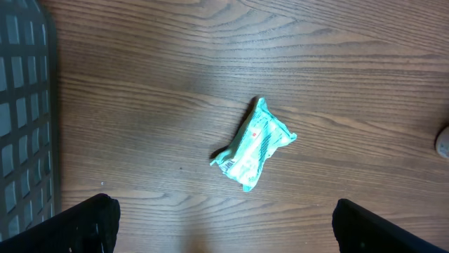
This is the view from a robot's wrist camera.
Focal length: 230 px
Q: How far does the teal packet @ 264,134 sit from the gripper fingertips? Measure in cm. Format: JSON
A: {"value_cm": 22.5}
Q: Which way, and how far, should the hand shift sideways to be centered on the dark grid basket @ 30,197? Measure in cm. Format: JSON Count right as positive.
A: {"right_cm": -20.2}
